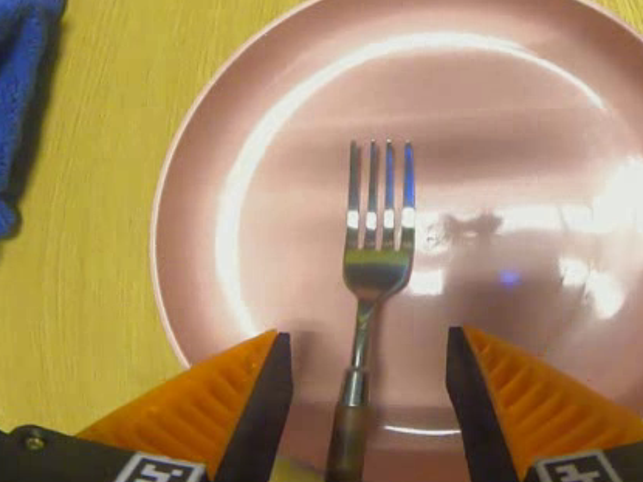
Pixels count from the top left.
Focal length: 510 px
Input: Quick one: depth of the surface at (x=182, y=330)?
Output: 7.4 inches.
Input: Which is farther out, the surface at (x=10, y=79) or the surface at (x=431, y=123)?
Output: The surface at (x=10, y=79).
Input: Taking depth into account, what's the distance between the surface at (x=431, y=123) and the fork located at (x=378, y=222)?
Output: 1.9 inches.
